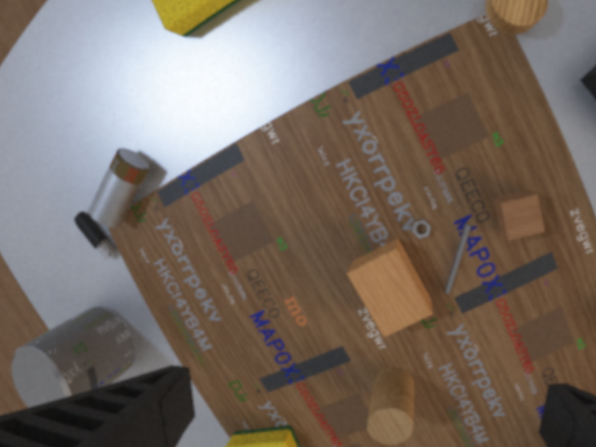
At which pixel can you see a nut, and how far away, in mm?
(417,233), 336 mm

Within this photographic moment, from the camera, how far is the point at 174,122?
378mm

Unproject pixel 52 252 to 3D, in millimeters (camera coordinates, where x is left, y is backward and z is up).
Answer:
(259, -438, -29)

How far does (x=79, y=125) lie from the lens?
0.40 m

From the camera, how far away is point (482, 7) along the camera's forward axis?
0.30m

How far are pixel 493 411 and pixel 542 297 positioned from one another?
0.368 feet

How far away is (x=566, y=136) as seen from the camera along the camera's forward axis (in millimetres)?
302

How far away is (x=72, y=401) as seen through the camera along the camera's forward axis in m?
0.08

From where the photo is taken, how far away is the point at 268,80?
0.35m

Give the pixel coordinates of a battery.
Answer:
(118, 187)

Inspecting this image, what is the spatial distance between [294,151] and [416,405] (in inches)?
9.36

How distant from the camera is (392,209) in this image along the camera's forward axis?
345mm

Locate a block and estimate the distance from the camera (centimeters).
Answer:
(390, 287), 32.0 centimeters

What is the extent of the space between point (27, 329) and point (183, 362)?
1.55 meters

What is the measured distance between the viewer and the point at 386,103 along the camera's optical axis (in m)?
0.33

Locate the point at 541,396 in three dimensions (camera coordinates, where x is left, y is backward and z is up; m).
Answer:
(-0.205, -0.340, -0.152)

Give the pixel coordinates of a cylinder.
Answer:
(392, 407)
